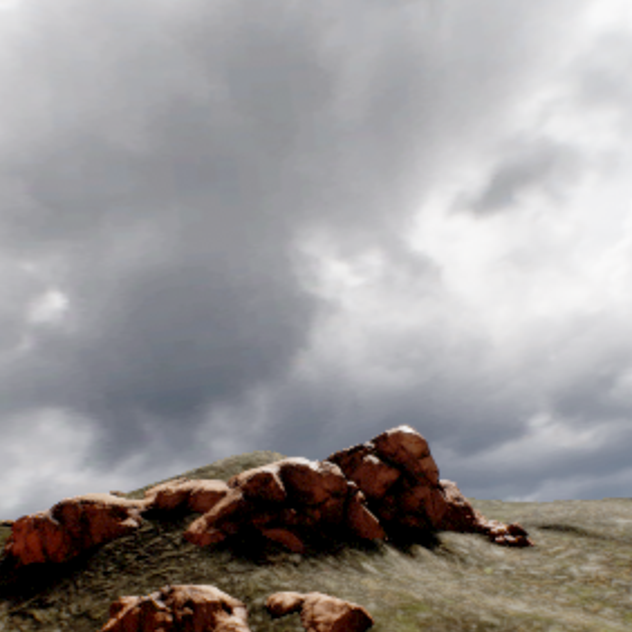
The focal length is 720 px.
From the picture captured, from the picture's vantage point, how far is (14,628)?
34.6m

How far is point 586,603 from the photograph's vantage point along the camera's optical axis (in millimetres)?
37241

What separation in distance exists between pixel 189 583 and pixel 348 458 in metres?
18.6

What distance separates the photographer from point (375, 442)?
51.8 meters

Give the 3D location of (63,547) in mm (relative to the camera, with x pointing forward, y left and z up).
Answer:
(41022, 14922, -14114)

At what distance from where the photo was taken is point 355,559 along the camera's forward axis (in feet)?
125

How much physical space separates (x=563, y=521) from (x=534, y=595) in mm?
36195

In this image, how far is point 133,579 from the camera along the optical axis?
3681 centimetres

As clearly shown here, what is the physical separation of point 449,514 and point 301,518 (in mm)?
15634

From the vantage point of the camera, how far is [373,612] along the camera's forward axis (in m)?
31.2

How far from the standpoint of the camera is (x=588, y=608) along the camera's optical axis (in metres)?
36.6

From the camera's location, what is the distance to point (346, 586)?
34.2 meters

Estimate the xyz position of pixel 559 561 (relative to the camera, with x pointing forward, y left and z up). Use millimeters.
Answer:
(44324, -16057, -16433)

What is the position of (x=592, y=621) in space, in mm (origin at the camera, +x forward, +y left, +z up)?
(33229, -13975, -15557)

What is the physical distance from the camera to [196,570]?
35851 mm
